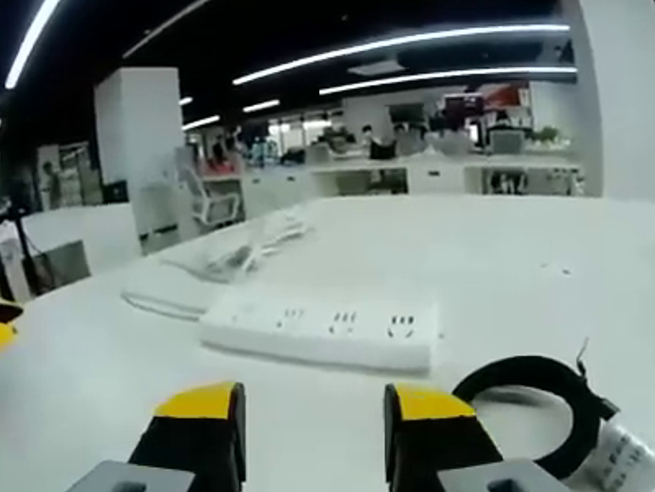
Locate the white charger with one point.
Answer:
[634, 464]

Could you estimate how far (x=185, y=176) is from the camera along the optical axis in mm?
3293

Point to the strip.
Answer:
[323,328]

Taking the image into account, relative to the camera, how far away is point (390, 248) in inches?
20.06

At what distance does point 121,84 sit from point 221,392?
4.729m

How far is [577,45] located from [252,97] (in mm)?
4422

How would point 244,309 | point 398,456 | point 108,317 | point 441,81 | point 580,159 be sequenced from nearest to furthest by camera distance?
1. point 398,456
2. point 244,309
3. point 108,317
4. point 580,159
5. point 441,81

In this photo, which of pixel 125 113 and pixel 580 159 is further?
pixel 125 113

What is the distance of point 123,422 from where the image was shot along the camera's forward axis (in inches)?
7.38

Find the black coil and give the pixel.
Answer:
(536, 402)

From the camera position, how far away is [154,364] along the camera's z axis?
0.855 ft

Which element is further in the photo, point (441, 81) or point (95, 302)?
point (441, 81)

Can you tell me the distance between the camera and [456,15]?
3229mm

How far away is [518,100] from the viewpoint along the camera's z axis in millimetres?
4004

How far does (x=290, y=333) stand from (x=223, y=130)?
17.584 ft

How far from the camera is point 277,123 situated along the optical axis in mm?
4928

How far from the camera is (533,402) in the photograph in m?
0.170

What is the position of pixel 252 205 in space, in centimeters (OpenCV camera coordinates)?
(-65.1, -35.1, 297.7)

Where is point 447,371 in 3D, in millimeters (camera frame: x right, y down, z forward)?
(84, 88, 221)

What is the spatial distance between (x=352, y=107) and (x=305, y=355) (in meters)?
5.140
